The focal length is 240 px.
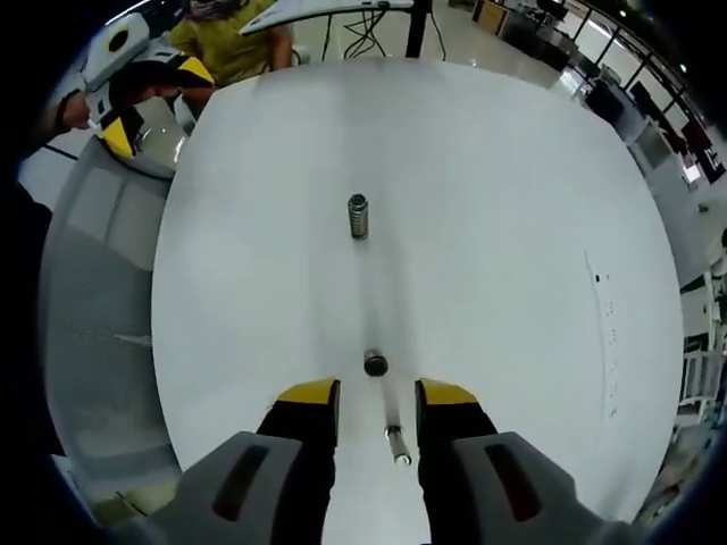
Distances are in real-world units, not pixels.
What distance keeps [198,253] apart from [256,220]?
0.263 feet

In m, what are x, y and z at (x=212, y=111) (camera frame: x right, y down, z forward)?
(-0.290, -0.299, 0.282)

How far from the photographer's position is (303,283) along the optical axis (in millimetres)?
213

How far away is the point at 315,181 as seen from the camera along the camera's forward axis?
0.241 meters

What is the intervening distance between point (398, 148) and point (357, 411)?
28.5cm

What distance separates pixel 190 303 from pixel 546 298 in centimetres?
39.2

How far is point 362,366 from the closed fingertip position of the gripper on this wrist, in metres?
0.075

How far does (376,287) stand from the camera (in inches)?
8.46

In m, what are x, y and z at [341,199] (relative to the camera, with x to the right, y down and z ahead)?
(-0.033, -0.080, 0.236)

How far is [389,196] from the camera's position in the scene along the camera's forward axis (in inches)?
9.41

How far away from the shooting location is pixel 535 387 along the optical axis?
0.195 m

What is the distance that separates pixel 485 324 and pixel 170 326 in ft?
1.098

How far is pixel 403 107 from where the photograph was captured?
28.1 centimetres

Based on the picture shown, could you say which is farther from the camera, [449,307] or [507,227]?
[507,227]

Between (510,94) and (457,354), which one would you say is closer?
(457,354)

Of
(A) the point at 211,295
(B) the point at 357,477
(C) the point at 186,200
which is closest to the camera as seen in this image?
(B) the point at 357,477

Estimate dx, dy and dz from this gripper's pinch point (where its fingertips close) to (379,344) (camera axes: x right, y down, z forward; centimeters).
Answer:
(0.1, -0.4, 7.7)

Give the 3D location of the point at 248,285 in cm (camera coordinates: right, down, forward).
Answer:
(-12.1, 0.8, 21.0)

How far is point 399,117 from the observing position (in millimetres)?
274

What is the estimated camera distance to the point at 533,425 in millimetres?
184

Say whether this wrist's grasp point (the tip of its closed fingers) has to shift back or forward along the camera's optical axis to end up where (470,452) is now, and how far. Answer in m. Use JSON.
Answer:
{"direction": "back", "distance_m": 0.076}

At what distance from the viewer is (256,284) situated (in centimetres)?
21.1

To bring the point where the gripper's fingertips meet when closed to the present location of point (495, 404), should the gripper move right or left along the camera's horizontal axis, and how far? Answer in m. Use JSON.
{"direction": "right", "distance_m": 0.116}

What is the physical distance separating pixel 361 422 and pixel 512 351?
0.161 m

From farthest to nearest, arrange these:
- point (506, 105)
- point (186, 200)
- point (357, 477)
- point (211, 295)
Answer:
point (506, 105) → point (186, 200) → point (211, 295) → point (357, 477)

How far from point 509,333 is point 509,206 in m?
0.148
